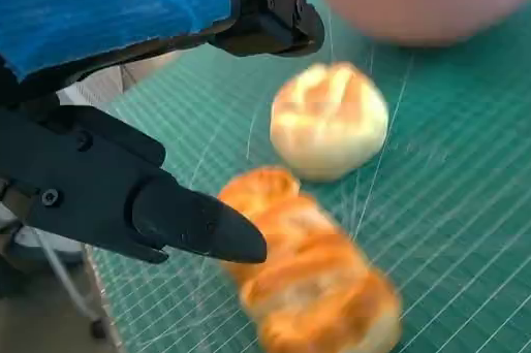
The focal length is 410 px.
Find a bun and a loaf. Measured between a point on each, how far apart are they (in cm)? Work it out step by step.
Bun: at (330, 120), depth ~ 24.6 cm
Loaf: at (309, 291), depth ~ 16.5 cm
Gap across the image ~ 7.8 cm
Depth gap = 24.6 - 16.5 = 8.1 cm
Total distance = sqrt(gap across the image**2 + depth gap**2) = sqrt(7.8**2 + 8.1**2) = 11.2 cm
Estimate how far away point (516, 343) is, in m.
0.161
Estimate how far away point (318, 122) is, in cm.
24.8
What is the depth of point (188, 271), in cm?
24.8
